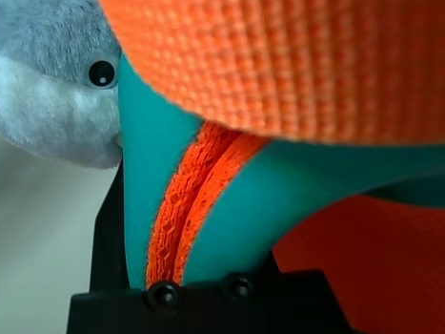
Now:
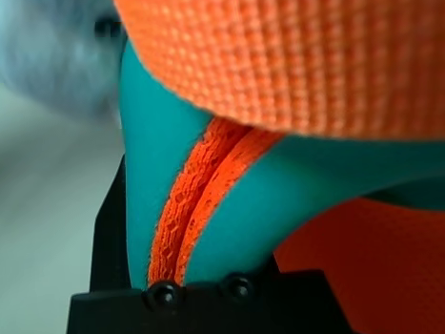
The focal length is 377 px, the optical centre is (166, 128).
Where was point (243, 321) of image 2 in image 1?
on the gripper
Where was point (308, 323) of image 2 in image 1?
on the gripper
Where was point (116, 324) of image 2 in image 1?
on the gripper
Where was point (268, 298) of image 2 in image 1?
on the gripper
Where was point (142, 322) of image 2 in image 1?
on the gripper
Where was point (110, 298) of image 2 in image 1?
on the gripper
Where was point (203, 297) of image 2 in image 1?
on the gripper
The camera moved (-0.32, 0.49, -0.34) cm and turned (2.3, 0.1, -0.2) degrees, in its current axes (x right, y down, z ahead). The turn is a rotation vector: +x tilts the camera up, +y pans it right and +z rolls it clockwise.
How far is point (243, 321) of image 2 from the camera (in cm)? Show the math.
Match in image 1: it moves with the camera, so can't triangulate
Estimated depth ~ 6.5 cm
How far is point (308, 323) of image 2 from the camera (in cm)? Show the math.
Match in image 1: it moves with the camera, so can't triangulate
Estimated depth ~ 6.4 cm
